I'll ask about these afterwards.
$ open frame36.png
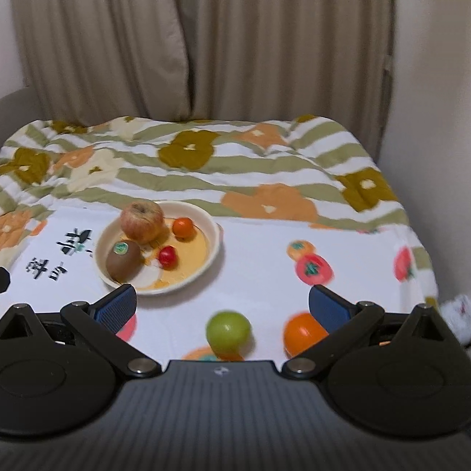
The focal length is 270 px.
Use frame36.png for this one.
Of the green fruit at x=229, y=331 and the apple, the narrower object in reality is the green fruit.
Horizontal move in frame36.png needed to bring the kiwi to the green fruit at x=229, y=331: right.
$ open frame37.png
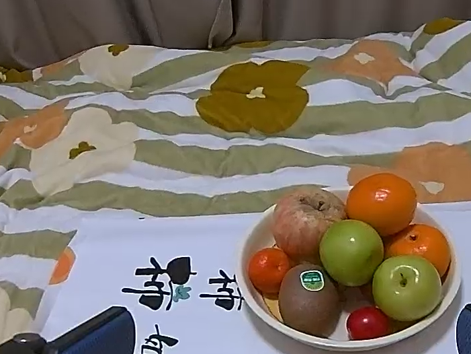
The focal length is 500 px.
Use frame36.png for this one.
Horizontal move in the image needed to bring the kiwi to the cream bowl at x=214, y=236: right.
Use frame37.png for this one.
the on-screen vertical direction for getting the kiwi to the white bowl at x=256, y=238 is up
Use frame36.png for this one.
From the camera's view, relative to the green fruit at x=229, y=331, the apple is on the left.
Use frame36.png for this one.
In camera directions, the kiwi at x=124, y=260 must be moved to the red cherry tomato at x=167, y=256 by 0.059 meters to the right, 0.004 meters up and 0.020 meters forward.
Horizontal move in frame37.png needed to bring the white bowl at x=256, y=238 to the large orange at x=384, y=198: right.
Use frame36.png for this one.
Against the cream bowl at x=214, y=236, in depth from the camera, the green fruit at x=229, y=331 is closer.
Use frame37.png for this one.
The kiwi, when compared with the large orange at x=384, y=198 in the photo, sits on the left.
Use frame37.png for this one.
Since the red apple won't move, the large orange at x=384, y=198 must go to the left in the image to meet it.
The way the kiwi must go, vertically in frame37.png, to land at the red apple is up.
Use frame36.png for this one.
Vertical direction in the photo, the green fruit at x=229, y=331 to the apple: up.
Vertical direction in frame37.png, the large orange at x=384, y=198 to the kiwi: down.
